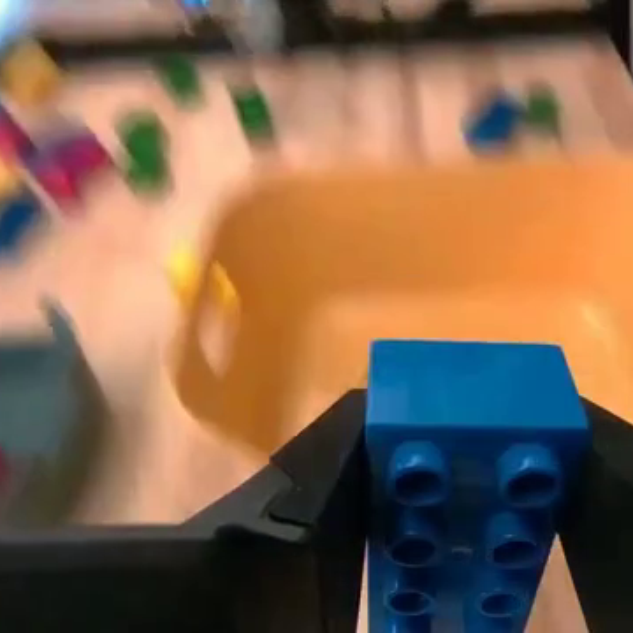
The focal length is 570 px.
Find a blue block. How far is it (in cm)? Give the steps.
Location: (475, 419)
Edges: (371, 487), (572, 487)
Apparent size = 572 − 371 = 201 px
Real size ≈ 3.0 cm
Distance from the camera = focal length × real size / apparent size = 570 × 3.0 / 201 = 8.5 cm
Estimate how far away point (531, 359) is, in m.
0.09
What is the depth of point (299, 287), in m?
0.41
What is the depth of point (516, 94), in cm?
60.8
